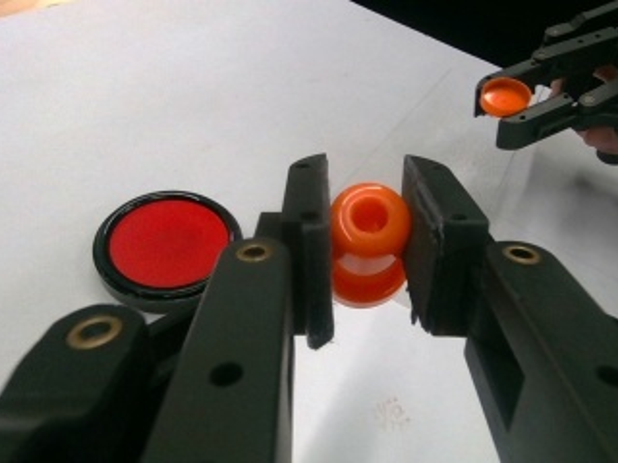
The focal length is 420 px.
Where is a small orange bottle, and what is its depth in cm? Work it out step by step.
Position in the image: (367, 209)
Endpoints: (370, 184), (370, 305)
Size in the image = 305 - 184 = 121 px
Actual size ≈ 3.0 cm
Depth = focal length · actual size / size in the image = 420 · 3.0 / 121 = 10.4 cm
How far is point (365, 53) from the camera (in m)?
0.416
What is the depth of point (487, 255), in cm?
7.6
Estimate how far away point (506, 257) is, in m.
0.075
